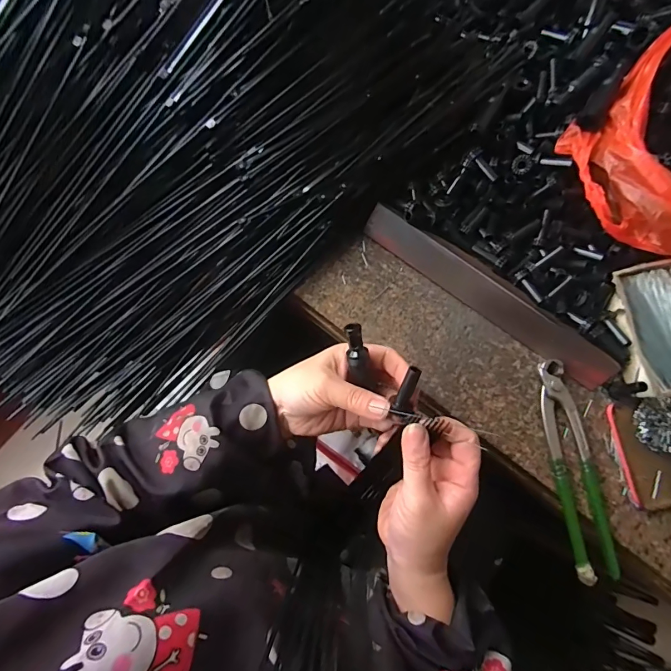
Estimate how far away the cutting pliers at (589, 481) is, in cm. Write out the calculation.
Edge pixels: (542, 362), (596, 578)
True size parallel to the image plane ≈ 21.1 cm
Size in the image = √((596 − 542)² + (578 − 362)²) = 223 px
Focal length ≈ 400 px
Depth = focal length × true size ÷ size in the image = 400 × 21.1 ÷ 223 = 37.8 cm
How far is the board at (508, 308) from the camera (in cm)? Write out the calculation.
Edge pixels: (371, 214), (610, 379)
True size parallel to the image plane ≈ 29.5 cm
Size in the image = √((610 − 371)² + (379 − 214)²) = 290 px
Depth = focal length × true size ÷ size in the image = 400 × 29.5 ÷ 290 = 40.7 cm
